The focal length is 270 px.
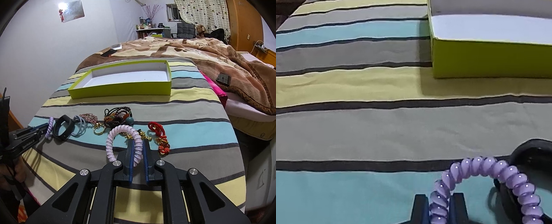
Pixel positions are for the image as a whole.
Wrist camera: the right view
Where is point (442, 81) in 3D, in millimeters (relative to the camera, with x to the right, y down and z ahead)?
(22, -24, 204)

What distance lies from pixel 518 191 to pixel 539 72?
0.428 feet

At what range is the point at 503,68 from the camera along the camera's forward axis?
199 millimetres

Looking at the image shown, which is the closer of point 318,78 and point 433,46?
point 433,46

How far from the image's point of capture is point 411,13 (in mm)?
312

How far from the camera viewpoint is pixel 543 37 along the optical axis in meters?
0.256

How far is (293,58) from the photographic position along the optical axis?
0.249 m

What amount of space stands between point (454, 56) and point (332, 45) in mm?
135

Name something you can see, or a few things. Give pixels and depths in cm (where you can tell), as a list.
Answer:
- purple spiral hair tie (499, 177)
- empty lime-green box (549, 59): 19.0 cm

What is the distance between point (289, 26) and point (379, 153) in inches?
10.23

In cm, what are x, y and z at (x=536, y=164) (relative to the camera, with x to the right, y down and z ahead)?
(6.7, 2.9, 13.3)

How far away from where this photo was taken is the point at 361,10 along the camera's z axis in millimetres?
330

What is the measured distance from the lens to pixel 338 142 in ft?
0.538

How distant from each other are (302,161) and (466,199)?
0.333 feet

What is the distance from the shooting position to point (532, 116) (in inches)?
6.72

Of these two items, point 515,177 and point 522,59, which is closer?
point 515,177

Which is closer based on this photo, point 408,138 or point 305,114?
point 408,138

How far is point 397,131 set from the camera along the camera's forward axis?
0.168 metres
